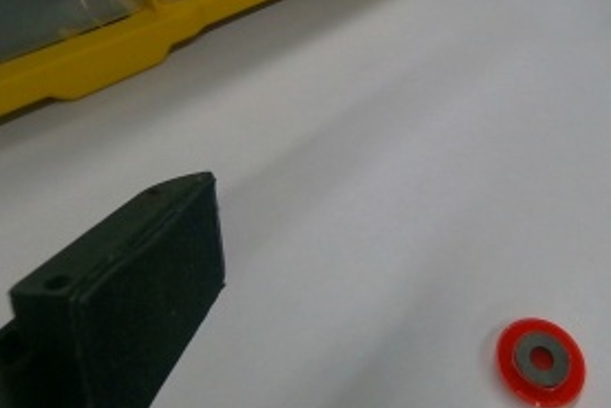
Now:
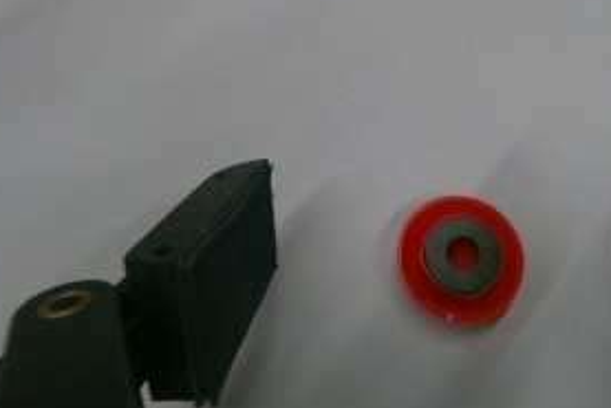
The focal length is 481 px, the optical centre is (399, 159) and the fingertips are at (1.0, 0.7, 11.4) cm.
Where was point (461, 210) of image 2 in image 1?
[539, 328]
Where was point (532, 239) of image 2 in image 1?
[590, 351]
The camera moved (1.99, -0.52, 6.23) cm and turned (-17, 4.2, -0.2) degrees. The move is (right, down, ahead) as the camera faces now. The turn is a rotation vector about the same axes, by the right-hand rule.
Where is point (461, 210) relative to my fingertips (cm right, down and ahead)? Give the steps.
In image 1: (539, 328)
Lens distortion: small
With the camera's turn undone = (539, 328) rotated by (17, -4.2, 0.2) degrees = (494, 178)
Disparity in x = 494 - 461 = 33 px
Pixels from centre = 494 - 399 = 95 px
Depth = (focal length * move right - pixels from centre * move ahead) / disparity = (481 * 1.99 - 95 * 6.23) / 33 = (957.19 - 591.85) / 33 = 365.34 / 33 = 11.1 cm
Right of the camera = (x - centre x) * depth / focal length = (461 - 399) * 11.1 / 481 = 1.4 cm
Down from the camera = (y - centre y) * depth / focal length = (210 - 159) * 11.1 / 481 = 1.2 cm
Offset = (right, down, depth) - fingertips = (1.4, 1.2, 11.1) - (1.0, 0.7, 11.4) = (0.4, 0.5, -0.3) cm
Between the fingers? yes
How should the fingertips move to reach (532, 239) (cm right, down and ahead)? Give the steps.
In image 1: (590, 351)
Lens distortion: small
With the camera's turn undone = (590, 351) rotated by (17, -4.2, 0.2) degrees = (538, 197)
Disparity in y = 197 - 239 = -42 px
Pixels from centre = 197 - 159 = 38 px
Depth = (focal length * move down - pixels from centre * move ahead) / disparity = (481 * (-0.52) - 38 * 6.23) / (-42) = (-250.12 - 236.74) / (-42) = -486.86 / (-42) = 11.6 cm
Right of the camera = (x - centre x) * depth / focal length = (532 - 399) * 11.6 / 481 = 3.2 cm
Down from the camera = (y - centre y) * depth / focal length = (239 - 159) * 11.6 / 481 = 1.9 cm
Offset = (right, down, depth) - fingertips = (3.2, 1.9, 11.6) - (1.0, 0.7, 11.4) = (2.2, 1.2, 0.2) cm
Between the fingers? maybe
